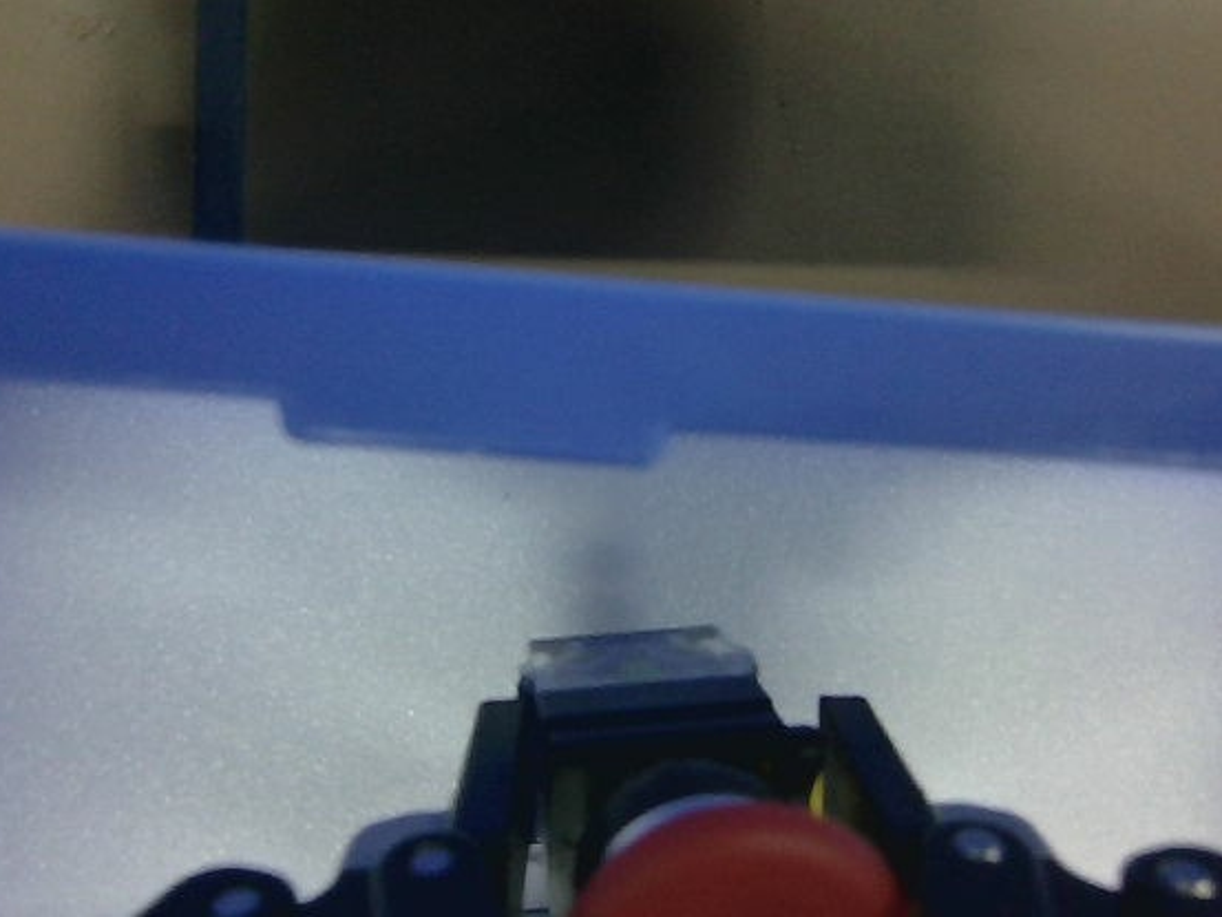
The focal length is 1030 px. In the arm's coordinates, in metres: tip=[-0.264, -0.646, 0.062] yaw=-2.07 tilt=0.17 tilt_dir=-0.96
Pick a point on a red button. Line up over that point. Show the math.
Red button: pixel (732, 856)
Spot straight below the gripper: (670, 756)
Offset right in the picture ≈ 0.001 m
Offset up in the picture ≈ 0.002 m
Picture right, in the arm's axes = (cos(yaw), sin(yaw)) = (cos(-2.07), sin(-2.07)) = (-0.479, -0.878)
Picture up, in the arm's axes = (-sin(yaw), cos(yaw)) = (0.878, -0.479)
Move = offset right × picture right + offset up × picture up = 0.001 × (-0.479, -0.878) + 0.002 × (0.878, -0.479) = (0.001, -0.002) m
New position = tip + move = (-0.264, -0.646) + (0.001, -0.002) = (-0.263, -0.648) m
Length of the move = √(0.001² + (-0.002)²) = 0.002 m
Lined up already (within 0.02 m)? 0.002 < 0.02, so yes
